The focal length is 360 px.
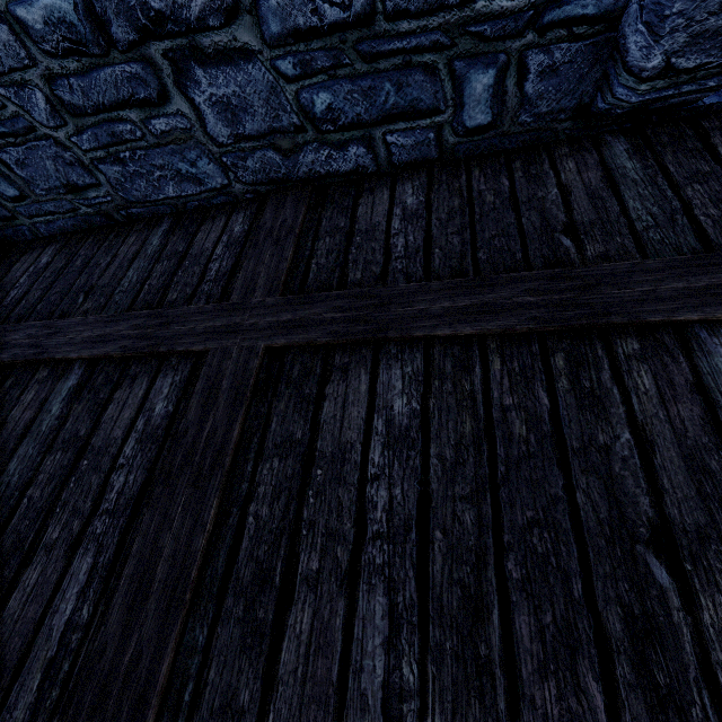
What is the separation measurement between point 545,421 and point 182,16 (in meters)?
2.55

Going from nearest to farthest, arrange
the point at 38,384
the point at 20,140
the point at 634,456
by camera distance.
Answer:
the point at 634,456
the point at 38,384
the point at 20,140

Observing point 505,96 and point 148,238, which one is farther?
point 148,238

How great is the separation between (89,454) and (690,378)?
2.50 metres

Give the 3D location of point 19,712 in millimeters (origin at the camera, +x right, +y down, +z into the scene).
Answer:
(-1135, 1168, 1200)

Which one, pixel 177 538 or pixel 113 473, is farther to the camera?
pixel 113 473

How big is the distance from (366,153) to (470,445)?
194 cm

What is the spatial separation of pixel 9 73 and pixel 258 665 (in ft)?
10.9

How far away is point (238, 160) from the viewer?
2.43 metres

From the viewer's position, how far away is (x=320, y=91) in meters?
2.04

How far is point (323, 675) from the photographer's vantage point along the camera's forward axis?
105cm

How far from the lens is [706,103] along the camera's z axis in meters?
1.90

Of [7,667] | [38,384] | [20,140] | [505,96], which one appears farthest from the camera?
[20,140]

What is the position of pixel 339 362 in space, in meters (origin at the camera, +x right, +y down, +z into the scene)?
(-0.10, 0.01, 1.64)

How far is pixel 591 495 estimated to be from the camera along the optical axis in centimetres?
112

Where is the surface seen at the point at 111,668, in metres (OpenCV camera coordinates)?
(-0.81, 1.00, 1.17)

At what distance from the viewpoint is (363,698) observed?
3.28 feet

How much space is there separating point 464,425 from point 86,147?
3.04 meters

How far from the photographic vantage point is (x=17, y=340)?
7.73 ft

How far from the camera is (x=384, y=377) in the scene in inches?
60.7

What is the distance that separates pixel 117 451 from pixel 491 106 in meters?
2.65

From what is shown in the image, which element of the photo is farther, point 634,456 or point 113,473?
point 113,473

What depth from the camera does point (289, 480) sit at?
1400 mm
